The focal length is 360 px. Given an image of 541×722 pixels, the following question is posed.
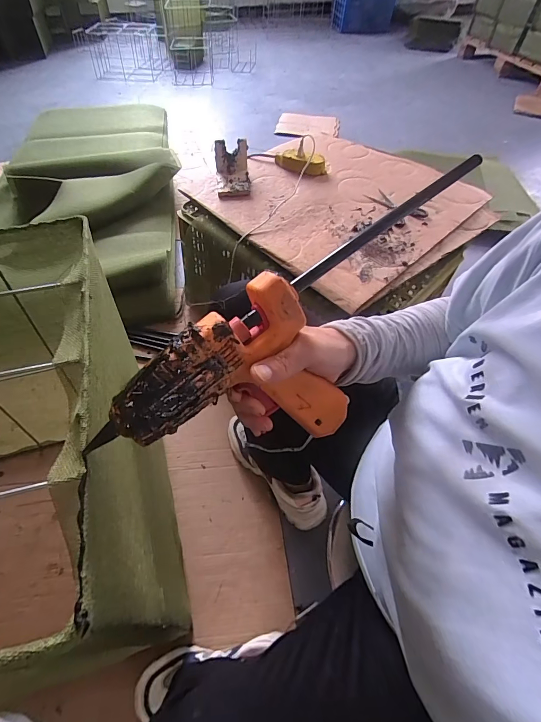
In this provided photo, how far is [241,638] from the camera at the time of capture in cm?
68.5

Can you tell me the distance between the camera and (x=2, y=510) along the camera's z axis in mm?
723

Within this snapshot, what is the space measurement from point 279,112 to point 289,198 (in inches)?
58.26

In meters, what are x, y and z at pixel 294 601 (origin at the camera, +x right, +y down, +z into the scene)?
(0.031, 0.408, 0.720)

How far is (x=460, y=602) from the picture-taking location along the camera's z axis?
0.261 meters

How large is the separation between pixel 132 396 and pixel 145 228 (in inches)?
42.65

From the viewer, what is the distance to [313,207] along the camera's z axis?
0.804 meters

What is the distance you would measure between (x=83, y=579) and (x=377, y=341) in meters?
0.283

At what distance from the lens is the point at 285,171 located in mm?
895

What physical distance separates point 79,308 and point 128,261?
71.8 cm

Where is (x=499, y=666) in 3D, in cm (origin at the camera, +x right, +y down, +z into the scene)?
(11.6, 15.3, 23.3)

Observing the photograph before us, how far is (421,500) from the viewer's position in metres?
0.303

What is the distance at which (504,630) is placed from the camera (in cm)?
23.7

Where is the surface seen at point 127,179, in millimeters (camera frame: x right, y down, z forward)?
(-542, -694, 1181)

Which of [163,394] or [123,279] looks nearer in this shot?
[163,394]

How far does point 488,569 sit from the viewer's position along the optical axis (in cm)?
25.2

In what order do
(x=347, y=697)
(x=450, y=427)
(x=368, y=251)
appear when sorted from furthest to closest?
(x=368, y=251) > (x=347, y=697) > (x=450, y=427)

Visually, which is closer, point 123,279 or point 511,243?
point 511,243

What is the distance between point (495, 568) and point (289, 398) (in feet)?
0.507

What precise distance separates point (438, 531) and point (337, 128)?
2.040 m

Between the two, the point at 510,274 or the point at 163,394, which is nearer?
the point at 163,394

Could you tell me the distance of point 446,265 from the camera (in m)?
0.756

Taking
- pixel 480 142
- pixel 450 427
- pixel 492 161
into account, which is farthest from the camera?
pixel 480 142
